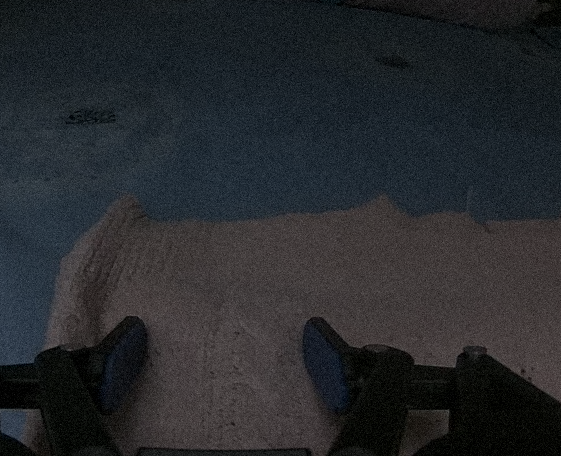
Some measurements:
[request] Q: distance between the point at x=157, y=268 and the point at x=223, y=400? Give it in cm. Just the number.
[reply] 6.5
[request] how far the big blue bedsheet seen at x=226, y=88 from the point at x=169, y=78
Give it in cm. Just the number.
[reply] 5.8
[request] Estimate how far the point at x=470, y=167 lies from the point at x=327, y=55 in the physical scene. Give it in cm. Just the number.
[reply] 23.5
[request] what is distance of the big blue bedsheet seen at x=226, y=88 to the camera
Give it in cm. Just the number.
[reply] 37.1
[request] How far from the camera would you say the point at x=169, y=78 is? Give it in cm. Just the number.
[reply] 38.1
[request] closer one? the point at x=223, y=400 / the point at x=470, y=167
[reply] point at x=223, y=400
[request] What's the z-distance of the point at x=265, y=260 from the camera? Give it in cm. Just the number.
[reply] 18.5
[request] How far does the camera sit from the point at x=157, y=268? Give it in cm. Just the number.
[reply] 16.8
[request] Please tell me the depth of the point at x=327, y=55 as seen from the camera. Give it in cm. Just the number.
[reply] 47.1
